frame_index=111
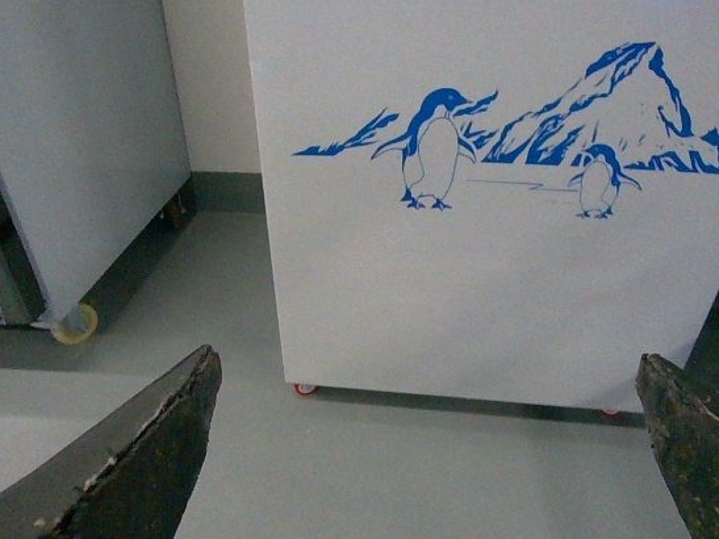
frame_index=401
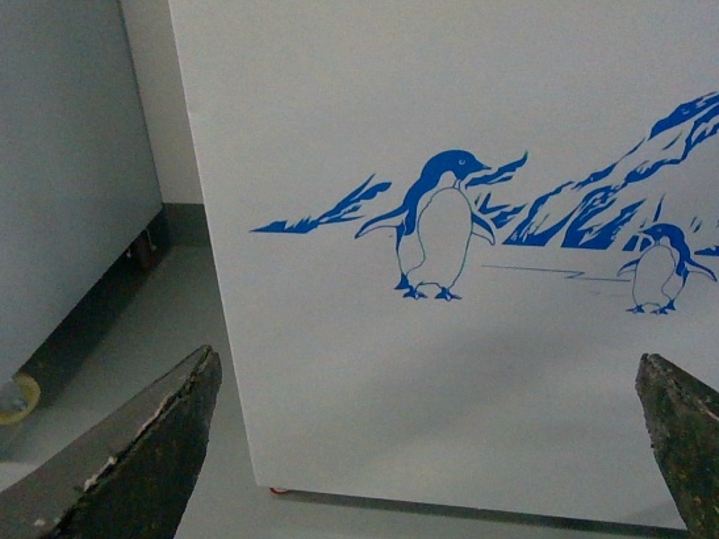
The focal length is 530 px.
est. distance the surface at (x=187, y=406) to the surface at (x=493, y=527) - 22.8 inches
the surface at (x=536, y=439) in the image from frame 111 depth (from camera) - 25.9 inches
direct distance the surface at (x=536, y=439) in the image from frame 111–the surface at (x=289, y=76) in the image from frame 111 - 20.4 inches
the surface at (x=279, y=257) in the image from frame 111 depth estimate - 23.0 inches
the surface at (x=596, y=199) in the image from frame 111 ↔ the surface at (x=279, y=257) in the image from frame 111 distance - 13.1 inches
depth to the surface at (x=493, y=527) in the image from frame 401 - 22.6 inches
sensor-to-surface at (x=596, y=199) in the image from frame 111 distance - 19.2 inches
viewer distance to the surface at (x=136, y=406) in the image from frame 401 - 3.1 inches
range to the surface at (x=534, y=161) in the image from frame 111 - 18.8 inches
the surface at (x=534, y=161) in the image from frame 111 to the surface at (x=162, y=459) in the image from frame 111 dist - 18.1 inches
